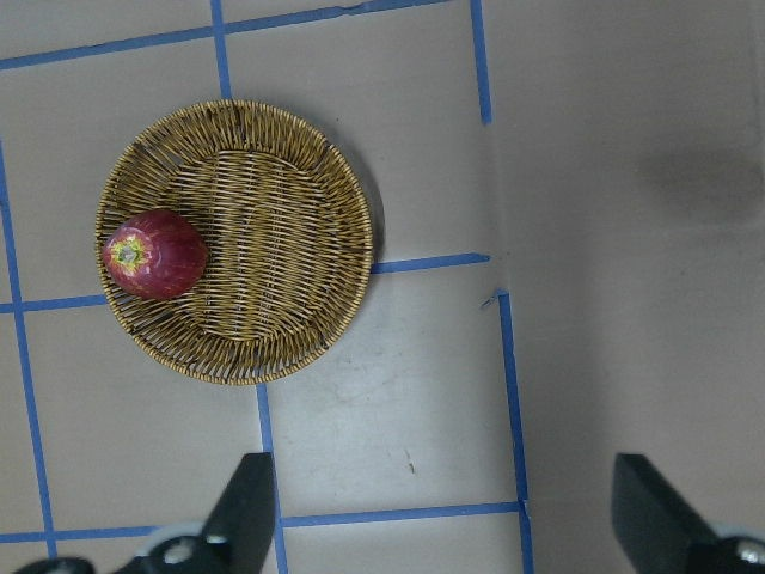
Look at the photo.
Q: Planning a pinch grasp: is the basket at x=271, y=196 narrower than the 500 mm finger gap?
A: Yes.
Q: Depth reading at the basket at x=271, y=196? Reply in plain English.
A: 518 mm from the camera.
